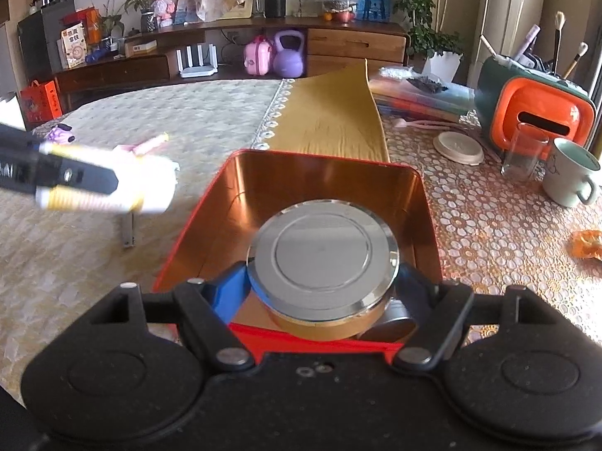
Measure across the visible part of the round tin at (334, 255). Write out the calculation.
True span ~ 6.4 cm
Edge pixels: (258, 296), (389, 227)
Apparent span = sqrt((389 - 258)**2 + (296 - 227)**2) = 148 px
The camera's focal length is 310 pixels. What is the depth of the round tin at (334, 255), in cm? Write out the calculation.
Distance = focal length * true span / apparent span = 310 * 6.4 / 148 = 13.4 cm
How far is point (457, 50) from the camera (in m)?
1.423
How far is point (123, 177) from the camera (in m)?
0.160
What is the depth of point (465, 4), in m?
1.338
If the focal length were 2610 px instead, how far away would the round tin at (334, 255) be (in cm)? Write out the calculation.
Distance = focal length * true span / apparent span = 2610 * 6.4 / 148 = 112.9 cm
